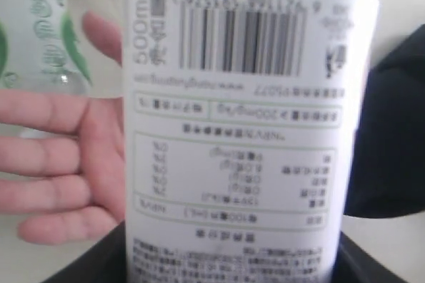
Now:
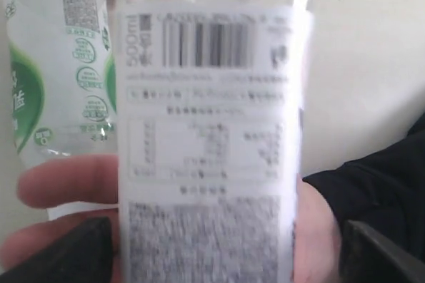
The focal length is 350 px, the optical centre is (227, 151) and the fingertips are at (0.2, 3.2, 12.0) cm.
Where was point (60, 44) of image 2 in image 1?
[19, 3]
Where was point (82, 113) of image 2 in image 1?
[42, 59]
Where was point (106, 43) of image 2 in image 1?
[60, 1]
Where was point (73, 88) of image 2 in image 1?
[32, 38]
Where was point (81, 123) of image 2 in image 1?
[42, 68]
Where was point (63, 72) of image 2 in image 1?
[22, 26]
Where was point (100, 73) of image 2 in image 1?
[56, 26]
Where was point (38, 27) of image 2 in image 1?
out of view
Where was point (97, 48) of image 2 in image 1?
[52, 4]
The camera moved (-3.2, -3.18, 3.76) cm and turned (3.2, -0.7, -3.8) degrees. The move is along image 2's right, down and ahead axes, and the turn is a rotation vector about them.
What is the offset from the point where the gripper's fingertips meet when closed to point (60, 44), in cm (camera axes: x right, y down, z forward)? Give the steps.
Match in image 1: (19, 3)
Lens distortion: small
With the camera's turn undone = (19, 3) rotated by (-3.2, 0.7, 3.8) degrees = (39, 14)
Shift in y = 14 - 44 = -30 px
Pixels from centre = 14 - 151 = -137 px
Depth = (focal length · move down - pixels from centre · move ahead) / shift = (350 · (-3.18) - (-137) · 3.76) / (-30) = (-1113 - (-515.12)) / (-30) = -597.88 / (-30) = 19.9 cm
Right of the camera ≈ -9.3 cm
Down from the camera ≈ -6.0 cm
Offset = (right, down, depth) - fingertips = (-9.3, -6.0, 19.9) - (0.2, 3.2, 12.0) = (-9.5, -9.2, 7.9) cm
If I closed now, would that point be between the fingertips? no
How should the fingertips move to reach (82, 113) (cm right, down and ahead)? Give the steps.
Match in image 1: (42, 59)
Lens distortion: small
With the camera's turn undone = (42, 59) rotated by (-3.2, 0.7, 3.8) degrees = (56, 68)
Shift in y = 68 - 113 = -45 px
Pixels from centre = 68 - 151 = -83 px
Depth = (focal length · move down - pixels from centre · move ahead) / shift = (350 · (-3.18) - (-83) · 3.76) / (-45) = (-1113 - (-312.08)) / (-45) = -800.92 / (-45) = 17.8 cm
Right of the camera = (x - centre x) · depth / focal length = (82 - 227) · 17.8 / 350 = -7.4 cm
Down from the camera = (y - centre y) · depth / focal length = (113 - 151) · 17.8 / 350 = -1.9 cm
Offset = (right, down, depth) - fingertips = (-7.4, -1.9, 17.8) - (0.2, 3.2, 12.0) = (-7.6, -5.1, 5.8) cm
If I closed now, would that point be between the fingertips? no
